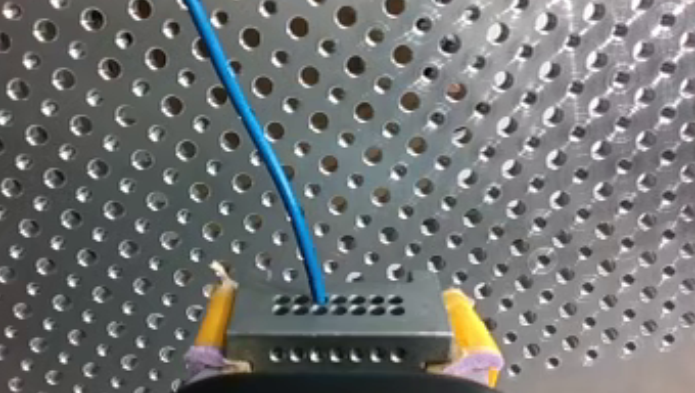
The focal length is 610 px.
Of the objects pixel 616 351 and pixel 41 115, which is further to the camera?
pixel 616 351

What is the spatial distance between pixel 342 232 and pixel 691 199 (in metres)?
0.16

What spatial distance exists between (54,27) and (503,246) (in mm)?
220

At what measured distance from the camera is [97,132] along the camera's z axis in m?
0.27

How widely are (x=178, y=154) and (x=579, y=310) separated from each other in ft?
0.68

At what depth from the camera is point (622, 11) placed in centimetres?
26.0

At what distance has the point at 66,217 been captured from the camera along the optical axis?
0.28 metres

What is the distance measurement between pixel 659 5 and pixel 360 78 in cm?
12.6

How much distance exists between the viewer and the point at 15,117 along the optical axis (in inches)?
10.29

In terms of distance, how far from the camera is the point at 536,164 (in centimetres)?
28.1

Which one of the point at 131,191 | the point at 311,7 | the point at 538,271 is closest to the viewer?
the point at 311,7

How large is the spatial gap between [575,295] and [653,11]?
134 mm

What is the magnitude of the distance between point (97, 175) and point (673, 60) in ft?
0.84

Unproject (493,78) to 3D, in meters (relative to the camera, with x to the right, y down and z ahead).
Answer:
(0.062, -0.050, 0.267)

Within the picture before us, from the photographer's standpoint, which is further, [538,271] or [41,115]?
[538,271]

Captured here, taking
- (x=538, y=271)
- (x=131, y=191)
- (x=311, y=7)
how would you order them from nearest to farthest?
(x=311, y=7)
(x=131, y=191)
(x=538, y=271)

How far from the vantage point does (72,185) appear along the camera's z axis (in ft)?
0.90

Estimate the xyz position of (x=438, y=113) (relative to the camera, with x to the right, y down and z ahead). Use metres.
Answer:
(0.040, -0.037, 0.275)

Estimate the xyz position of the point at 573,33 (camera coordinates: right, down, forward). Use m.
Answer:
(0.094, -0.068, 0.262)

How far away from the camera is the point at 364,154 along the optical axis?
0.28 meters

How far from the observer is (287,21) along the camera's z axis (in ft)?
0.83

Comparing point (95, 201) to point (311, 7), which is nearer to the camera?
point (311, 7)

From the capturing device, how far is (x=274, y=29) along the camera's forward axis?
0.835ft
